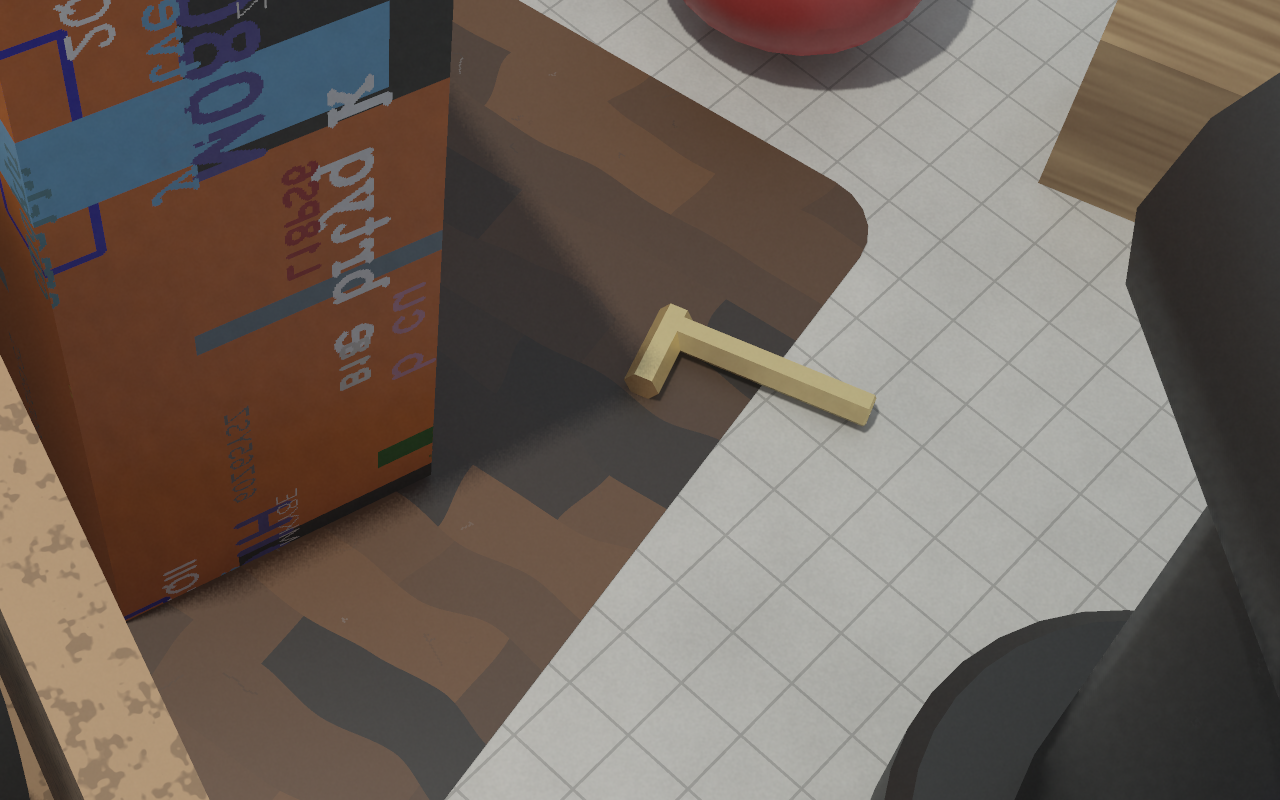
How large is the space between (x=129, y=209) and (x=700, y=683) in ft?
0.500

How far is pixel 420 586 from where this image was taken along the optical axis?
39.2 cm

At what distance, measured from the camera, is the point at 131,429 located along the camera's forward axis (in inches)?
13.06

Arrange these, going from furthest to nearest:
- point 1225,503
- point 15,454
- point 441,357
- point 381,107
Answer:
point 441,357 → point 381,107 → point 15,454 → point 1225,503

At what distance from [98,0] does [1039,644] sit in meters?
0.196

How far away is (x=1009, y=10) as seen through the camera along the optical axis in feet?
1.608

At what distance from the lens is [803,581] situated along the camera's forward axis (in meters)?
0.402

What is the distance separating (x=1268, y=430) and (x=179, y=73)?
145 millimetres

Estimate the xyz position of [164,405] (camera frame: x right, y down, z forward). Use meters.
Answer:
(-0.076, 0.001, 0.332)

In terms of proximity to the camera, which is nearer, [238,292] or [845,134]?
[238,292]

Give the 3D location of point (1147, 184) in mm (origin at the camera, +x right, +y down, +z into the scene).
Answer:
(110, -47, 449)

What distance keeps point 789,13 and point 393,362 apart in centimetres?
13.1

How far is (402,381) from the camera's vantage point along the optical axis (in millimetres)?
369

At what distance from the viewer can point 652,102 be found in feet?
1.517

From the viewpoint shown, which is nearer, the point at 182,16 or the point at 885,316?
the point at 182,16

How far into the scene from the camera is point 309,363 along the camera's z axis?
347 millimetres

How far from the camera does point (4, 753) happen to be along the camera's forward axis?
26.3cm
